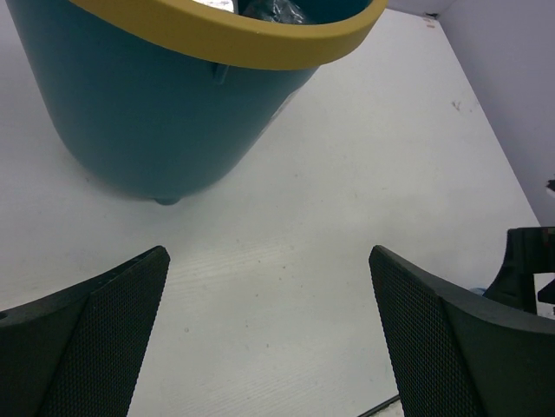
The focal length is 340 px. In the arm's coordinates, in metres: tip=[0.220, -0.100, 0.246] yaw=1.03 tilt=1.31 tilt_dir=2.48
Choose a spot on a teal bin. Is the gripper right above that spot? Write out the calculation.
Teal bin: at (140, 106)
Going straight down, the gripper lands at: (177, 326)
Offset right in the image ≈ -0.066 m
Offset up in the image ≈ 0.099 m
Image right, in the arm's axes = (cos(yaw), sin(yaw)) = (cos(1.03), sin(1.03)) = (0.515, 0.857)
Image up, in the arm's axes = (-sin(yaw), cos(yaw)) = (-0.857, 0.515)
Move = offset right × image right + offset up × image up = -0.066 × (0.515, 0.857) + 0.099 × (-0.857, 0.515) = (-0.119, -0.006) m
New position = tip + move = (0.220, -0.100) + (-0.119, -0.006) = (0.101, -0.106) m
Distance to move = √((-0.119)² + (-0.006)²) = 0.119 m
Lined up (within 0.02 m)? 0.119 ≥ 0.02, so no
